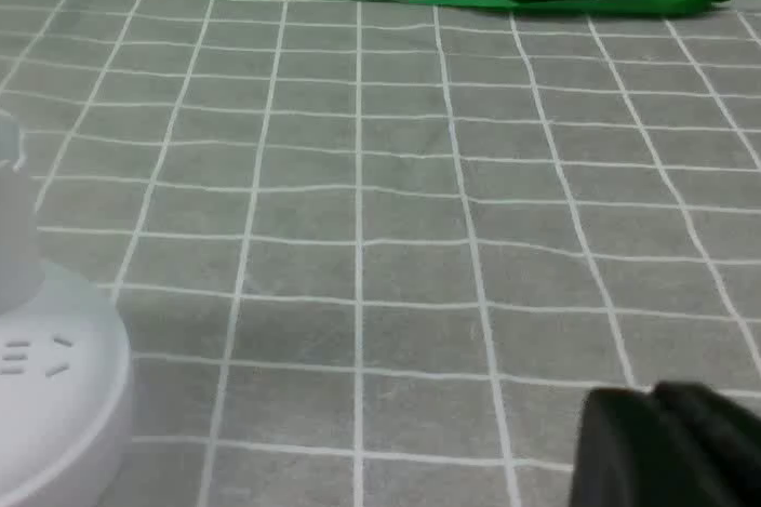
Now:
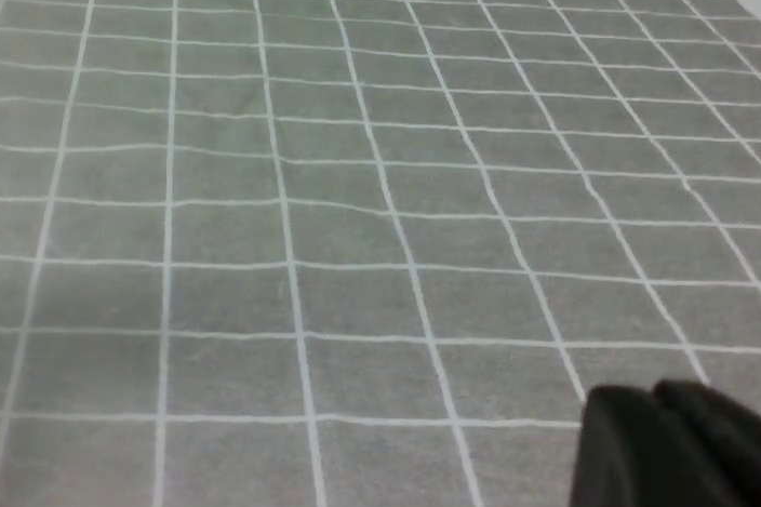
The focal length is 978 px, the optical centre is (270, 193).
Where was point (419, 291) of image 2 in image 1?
[619, 336]
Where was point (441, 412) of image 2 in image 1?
hidden
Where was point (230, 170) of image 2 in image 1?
[418, 210]
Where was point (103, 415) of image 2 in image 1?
[302, 448]
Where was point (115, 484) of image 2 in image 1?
out of view
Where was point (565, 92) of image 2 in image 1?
out of view
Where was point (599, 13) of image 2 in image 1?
out of view
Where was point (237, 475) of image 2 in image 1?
out of view
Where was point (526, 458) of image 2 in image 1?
out of view
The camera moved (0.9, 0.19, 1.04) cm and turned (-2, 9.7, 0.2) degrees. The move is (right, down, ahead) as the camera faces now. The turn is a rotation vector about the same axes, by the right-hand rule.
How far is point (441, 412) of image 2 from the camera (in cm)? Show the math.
Same point in image 1: hidden, so can't triangulate
Depth ≈ 32.1 cm
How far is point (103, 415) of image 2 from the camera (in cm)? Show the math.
Same point in image 1: (302, 448)
Lens distortion: small
With the camera's turn undone = (302, 448) rotated by (2, -9.7, -0.2) degrees = (137, 414)
Disparity in x = 137 − 103 = 34 px
Pixels from centre = 137 − 270 = -133 px
Depth = (focal length × move right − pixels from centre × move ahead) / disparity = (978 × 0.9 − (-133) × 1.04) / 34 = (880.2 − (-138.32)) / 34 = 1018.52 / 34 = 30.0 cm
